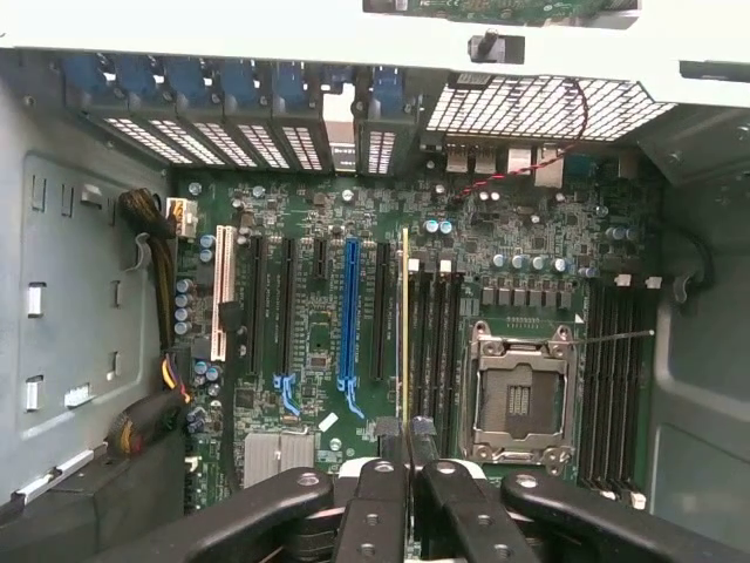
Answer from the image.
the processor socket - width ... 76 millimeters
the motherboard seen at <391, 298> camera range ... 306 millimeters
